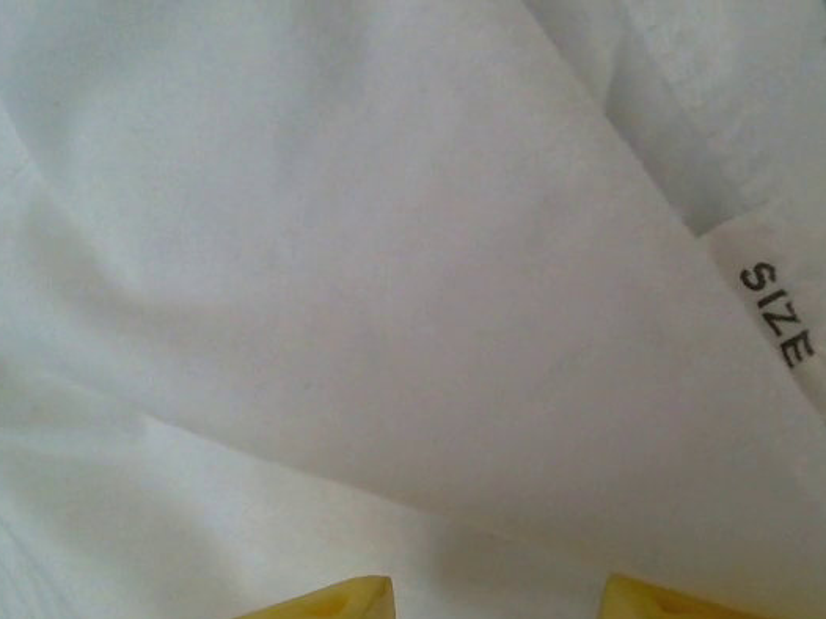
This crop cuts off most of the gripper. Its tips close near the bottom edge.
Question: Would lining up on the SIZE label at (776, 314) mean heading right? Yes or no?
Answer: Yes

